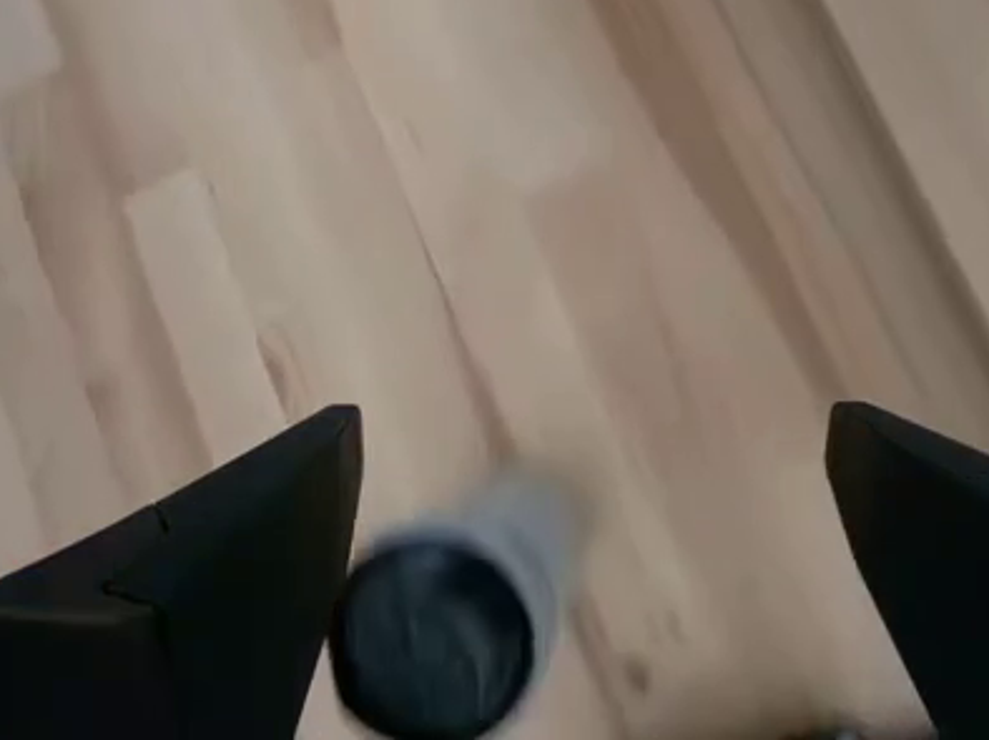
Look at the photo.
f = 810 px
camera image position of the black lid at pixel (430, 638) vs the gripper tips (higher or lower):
Lower.
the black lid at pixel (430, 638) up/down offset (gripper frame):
Down: 0.093 metres.
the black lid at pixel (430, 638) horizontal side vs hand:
Left.
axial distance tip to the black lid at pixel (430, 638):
0.058 metres.
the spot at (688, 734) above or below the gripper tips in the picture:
Below.
